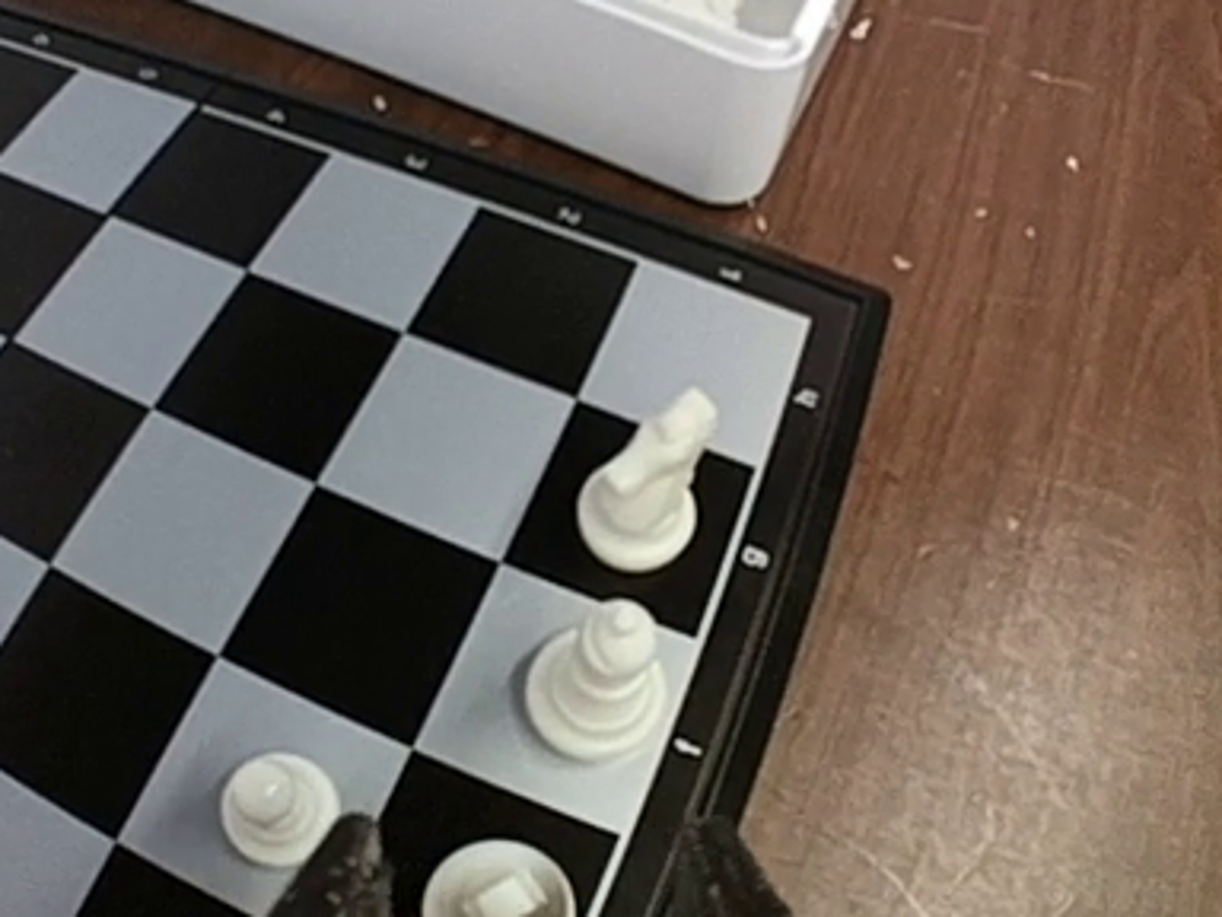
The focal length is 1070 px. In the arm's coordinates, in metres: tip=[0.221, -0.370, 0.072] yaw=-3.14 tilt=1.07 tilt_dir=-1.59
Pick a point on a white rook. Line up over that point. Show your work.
White rook: pixel (501, 905)
Going straight down, the gripper lands at: (521, 905)
Offset right in the image ≈ -0.003 m
Offset up in the image ≈ 0.000 m
Image right, in the arm's axes = (cos(yaw), sin(yaw)) = (cos(-3.14), sin(-3.14)) = (-1.000, -0.002)
Image up, in the arm's axes = (-sin(yaw), cos(yaw)) = (0.002, -1.000)
Move = offset right × image right + offset up × image up = -0.003 × (-1.000, -0.002) + 0.000 × (0.002, -1.000) = (0.003, 0.000) m
New position = tip + move = (0.221, -0.370) + (0.003, 0.000) = (0.224, -0.370) m
Length of the move = √(0.003² + 0.000²) = 0.003 m
Already lined up (within 0.02 m)? 0.003 < 0.02, so yes
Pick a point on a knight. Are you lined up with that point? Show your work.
Knight: pixel (644, 482)
Going straight down, the gripper lands at: (521, 905)
Offset right in the image ≈ 0.015 m
Offset up in the image ≈ 0.054 m
Image right, in the arm's axes = (cos(yaw), sin(yaw)) = (cos(-3.14), sin(-3.14)) = (-1.000, -0.002)
Image up, in the arm's axes = (-sin(yaw), cos(yaw)) = (0.002, -1.000)
Move = offset right × image right + offset up × image up = 0.015 × (-1.000, -0.002) + 0.054 × (0.002, -1.000) = (-0.015, -0.054) m
New position = tip + move = (0.221, -0.370) + (-0.015, -0.054) = (0.206, -0.424) m
Length of the move = √((-0.015)² + (-0.054)²) = 0.056 m
Lined up (within 0.02 m)? 0.056 ≥ 0.02, so no
